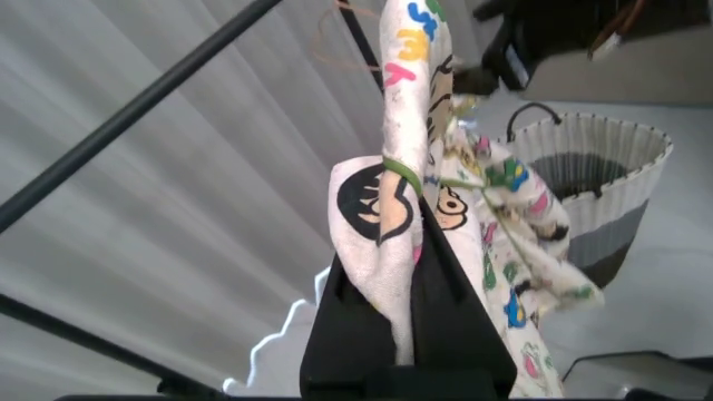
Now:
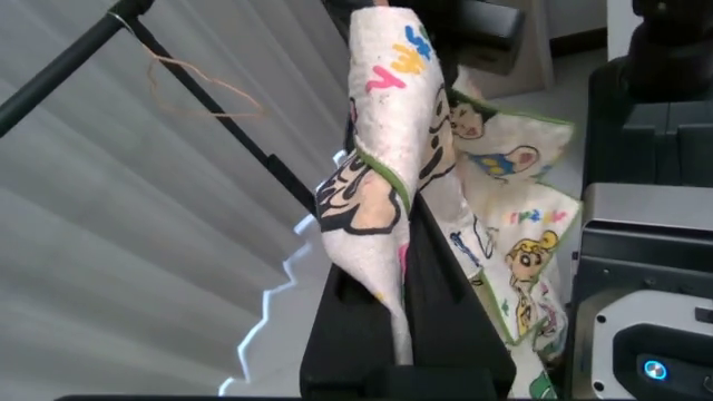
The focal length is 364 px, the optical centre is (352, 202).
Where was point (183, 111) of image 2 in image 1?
[327, 51]
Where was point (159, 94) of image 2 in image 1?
[311, 29]
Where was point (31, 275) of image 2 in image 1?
[182, 168]
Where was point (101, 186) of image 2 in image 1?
[246, 106]
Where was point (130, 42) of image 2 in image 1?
out of view
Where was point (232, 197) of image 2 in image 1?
[348, 142]
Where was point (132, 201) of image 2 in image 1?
[266, 124]
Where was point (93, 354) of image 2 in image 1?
[209, 245]
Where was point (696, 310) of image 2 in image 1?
out of view
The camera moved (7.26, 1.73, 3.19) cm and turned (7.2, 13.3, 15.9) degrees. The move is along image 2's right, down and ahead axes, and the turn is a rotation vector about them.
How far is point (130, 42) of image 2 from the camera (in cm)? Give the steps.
In image 1: out of view, so can't triangulate
Depth: about 106.1 cm
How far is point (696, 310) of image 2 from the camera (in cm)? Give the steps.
In image 1: out of view, so can't triangulate
Depth: about 31.3 cm
